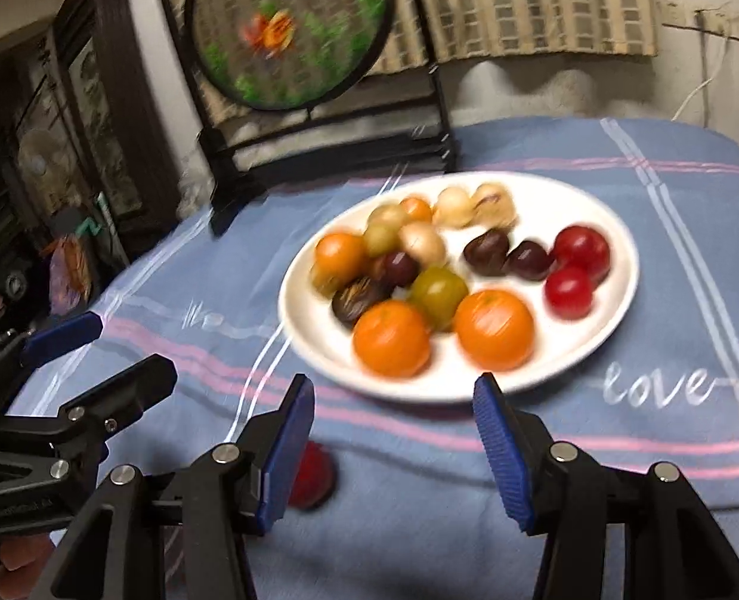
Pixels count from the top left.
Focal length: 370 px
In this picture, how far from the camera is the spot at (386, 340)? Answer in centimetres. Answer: 19.2 centimetres.
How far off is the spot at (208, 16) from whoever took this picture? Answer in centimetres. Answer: 35.3 centimetres.
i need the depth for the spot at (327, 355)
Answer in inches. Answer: 8.8 inches.
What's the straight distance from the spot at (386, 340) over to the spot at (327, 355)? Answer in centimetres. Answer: 4.8 centimetres.
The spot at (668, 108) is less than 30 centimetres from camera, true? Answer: No.
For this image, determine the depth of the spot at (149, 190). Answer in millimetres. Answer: 1352 millimetres.
